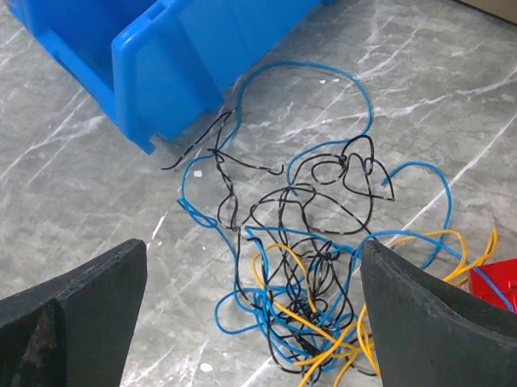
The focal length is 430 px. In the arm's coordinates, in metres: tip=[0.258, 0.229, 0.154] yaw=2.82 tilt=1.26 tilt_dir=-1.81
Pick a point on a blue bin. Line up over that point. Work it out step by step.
Blue bin: at (157, 30)
Going straight down, the gripper lands at: (316, 302)
Offset right in the image ≈ -0.071 m
Offset up in the image ≈ 0.146 m
Image right, in the arm's axes = (cos(yaw), sin(yaw)) = (cos(2.82), sin(2.82)) = (-0.949, 0.316)
Image up, in the arm's axes = (-sin(yaw), cos(yaw)) = (-0.316, -0.949)
Move = offset right × image right + offset up × image up = -0.071 × (-0.949, 0.316) + 0.146 × (-0.316, -0.949) = (0.021, -0.161) m
Goal = tip + move = (0.258, 0.229) + (0.021, -0.161) = (0.279, 0.068) m
Distance to move = √(0.021² + (-0.161)²) = 0.162 m
Already lined up (within 0.02 m)? 0.162 ≥ 0.02, so no
